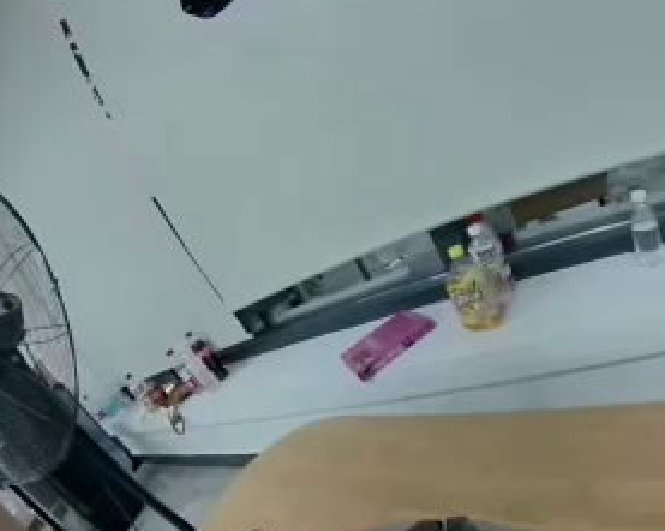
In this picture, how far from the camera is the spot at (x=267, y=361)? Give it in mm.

1399mm, roughly.

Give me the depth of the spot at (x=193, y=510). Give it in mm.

Depth: 1495mm.

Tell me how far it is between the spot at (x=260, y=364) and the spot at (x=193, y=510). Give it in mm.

Close to 845mm.

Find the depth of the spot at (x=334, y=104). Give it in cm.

It's about 83.5cm away.

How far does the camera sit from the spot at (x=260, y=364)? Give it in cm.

It's about 142.2cm away.

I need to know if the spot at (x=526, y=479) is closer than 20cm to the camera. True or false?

False

